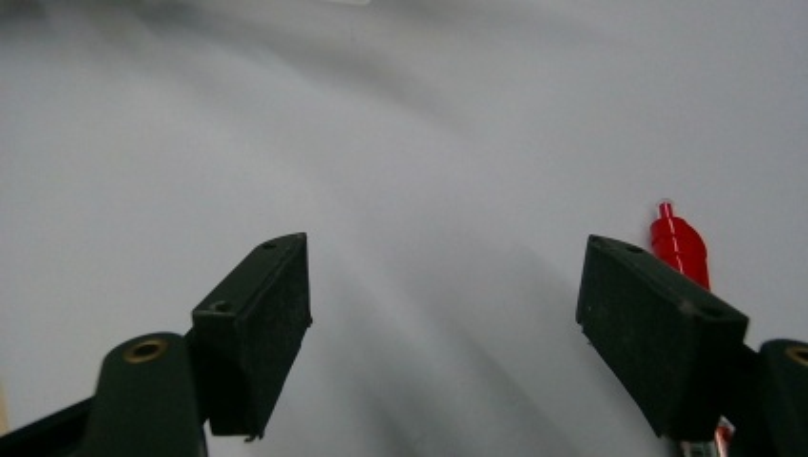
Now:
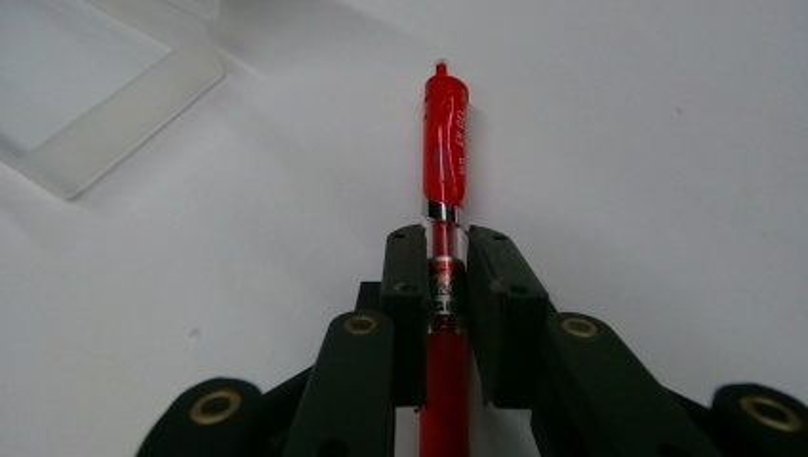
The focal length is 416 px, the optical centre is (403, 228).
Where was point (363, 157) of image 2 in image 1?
[568, 282]
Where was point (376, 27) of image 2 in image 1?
[568, 150]
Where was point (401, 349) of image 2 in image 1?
on the gripper
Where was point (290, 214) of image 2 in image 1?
[502, 330]
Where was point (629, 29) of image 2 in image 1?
out of view
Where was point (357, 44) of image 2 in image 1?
[552, 165]
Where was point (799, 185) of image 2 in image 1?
out of view
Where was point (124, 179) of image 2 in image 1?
[347, 270]
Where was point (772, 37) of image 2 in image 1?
out of view
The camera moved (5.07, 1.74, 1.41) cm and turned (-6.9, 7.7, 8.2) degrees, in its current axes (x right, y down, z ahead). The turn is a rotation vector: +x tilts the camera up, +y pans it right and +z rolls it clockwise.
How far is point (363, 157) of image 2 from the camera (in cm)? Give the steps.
Same point in image 1: (568, 282)
Lens distortion: small
Without the rotation = (568, 282) rotated by (6.9, -7.7, -8.2) degrees = (508, 211)
Disparity in x = 508 - 363 = 145 px
Pixels from centre = 508 - 403 = 105 px
Depth = (focal length * move right - pixels from centre * move ahead) / disparity = (416 * 5.07 - 105 * 1.41) / 145 = (2109.12 - 148.05) / 145 = 1961.07 / 145 = 13.5 cm
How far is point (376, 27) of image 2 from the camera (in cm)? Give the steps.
Same point in image 1: (568, 150)
Lens distortion: small
Without the rotation = (568, 150) rotated by (6.9, -7.7, -8.2) degrees = (495, 82)
Disparity in x = 495 - 376 = 119 px
Pixels from centre = 495 - 403 = 92 px
Depth = (focal length * move right - pixels from centre * move ahead) / disparity = (416 * 5.07 - 92 * 1.41) / 119 = (2109.12 - 129.72) / 119 = 1979.4 / 119 = 16.6 cm
